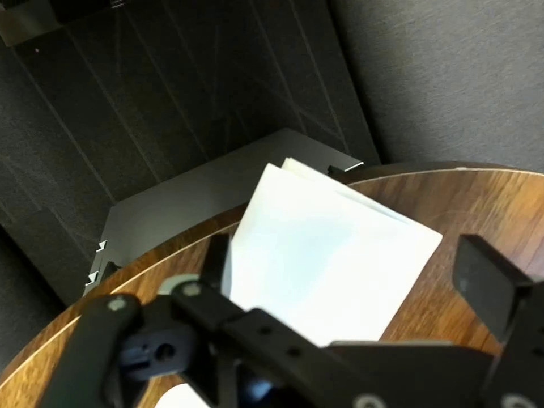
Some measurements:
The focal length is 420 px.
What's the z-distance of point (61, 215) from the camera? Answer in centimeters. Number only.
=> 116.5
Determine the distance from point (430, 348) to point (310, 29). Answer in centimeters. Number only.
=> 117.1
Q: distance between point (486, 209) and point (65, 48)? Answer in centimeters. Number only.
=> 108.7
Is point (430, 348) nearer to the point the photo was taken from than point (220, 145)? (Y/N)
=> Y
